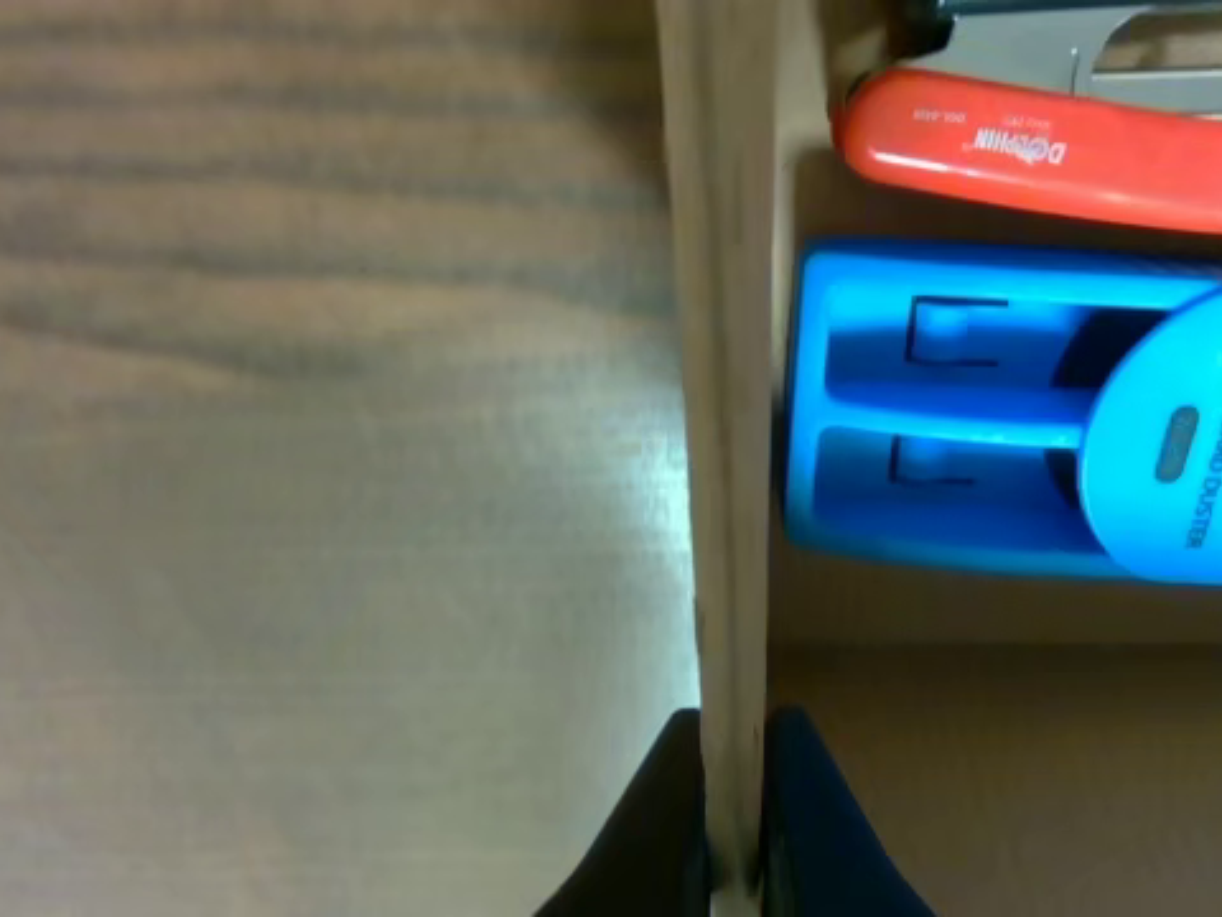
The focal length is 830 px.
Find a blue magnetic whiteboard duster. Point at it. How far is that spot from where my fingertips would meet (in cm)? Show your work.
Where the fingertips would meet: at (720, 752), depth ~ 9.5 cm
Blue magnetic whiteboard duster: at (1083, 416), depth ~ 12.8 cm
Ahead = object depth - fingertip depth = 12.8 - 9.5 = 3.3 cm
Right of the fingertips ~ 5.6 cm
Down from the fingertips ~ -4.0 cm
Straight-line distance = sqrt(ahead**2 + right**2 + down**2) = sqrt(3.3**2 + 5.6**2 + (-4.0)**2) = 7.6 cm
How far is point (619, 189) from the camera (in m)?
0.14
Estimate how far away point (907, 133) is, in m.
0.11
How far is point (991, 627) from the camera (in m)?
0.17
